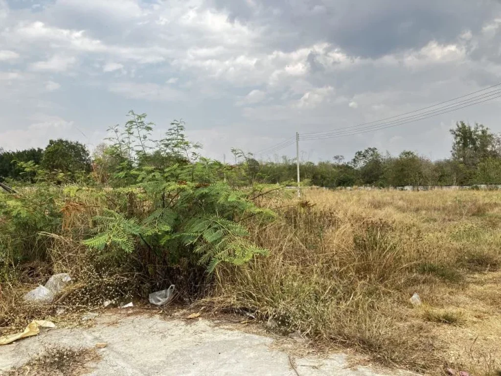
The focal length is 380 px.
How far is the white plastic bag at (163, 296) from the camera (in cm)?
394.1
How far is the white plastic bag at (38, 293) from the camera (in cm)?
389.3
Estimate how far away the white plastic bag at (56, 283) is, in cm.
409.4
